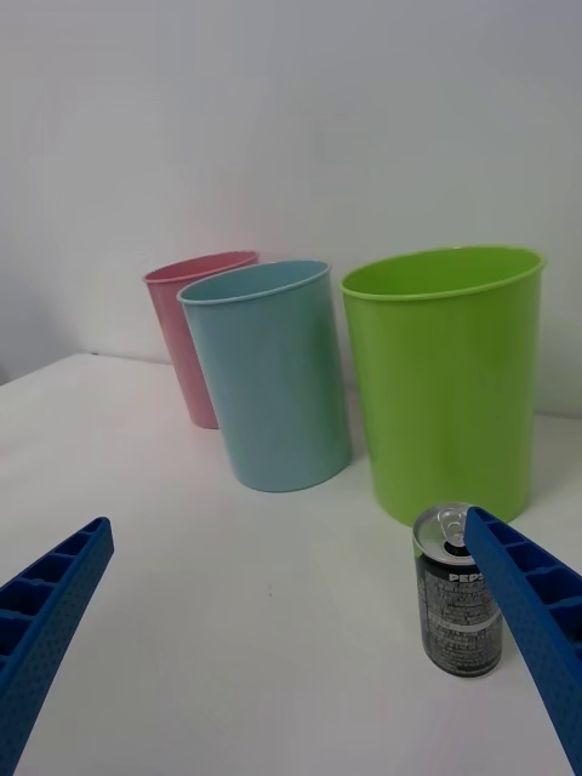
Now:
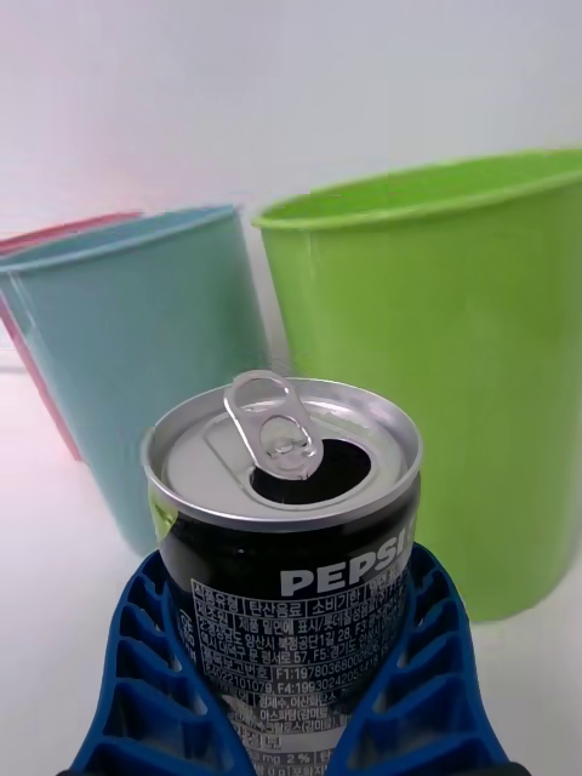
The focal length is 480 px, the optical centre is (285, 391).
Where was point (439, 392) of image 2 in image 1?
[433, 389]
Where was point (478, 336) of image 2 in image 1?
[454, 360]
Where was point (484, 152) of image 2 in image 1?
[505, 230]
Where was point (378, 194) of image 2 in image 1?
[422, 264]
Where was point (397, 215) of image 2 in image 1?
[411, 298]
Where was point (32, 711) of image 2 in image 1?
[187, 557]
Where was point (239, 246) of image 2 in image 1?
[329, 292]
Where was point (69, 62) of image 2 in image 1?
[218, 147]
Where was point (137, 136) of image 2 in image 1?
[260, 199]
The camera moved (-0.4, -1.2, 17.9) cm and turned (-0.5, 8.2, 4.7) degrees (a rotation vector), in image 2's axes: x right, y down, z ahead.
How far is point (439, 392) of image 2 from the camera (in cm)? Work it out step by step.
In image 1: (433, 389)
Lens distortion: small
Corrected for the turn = (433, 389) rotated by (0.5, -8.2, -4.7) degrees = (360, 376)
Parallax in x = 360 − 439 = -79 px
Pixels from centre = 360 − 285 = 75 px
Depth = (focal length × move right − pixels from centre × move ahead) / parallax = (480 × (-0.4) − 75 × 17.9) / (-79) = (-192 − 1342.5) / (-79) = -1534.5 / (-79) = 19.4 cm
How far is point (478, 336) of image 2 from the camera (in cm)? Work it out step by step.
In image 1: (454, 360)
Lens distortion: small
Corrected for the turn = (454, 360) rotated by (0.5, -8.2, -4.7) degrees = (377, 347)
Parallax in x = 377 − 478 = -101 px
Pixels from centre = 377 − 285 = 92 px
Depth = (focal length × move right − pixels from centre × move ahead) / parallax = (480 × (-0.4) − 92 × 17.9) / (-101) = (-192 − 1646.8) / (-101) = -1838.8 / (-101) = 18.2 cm
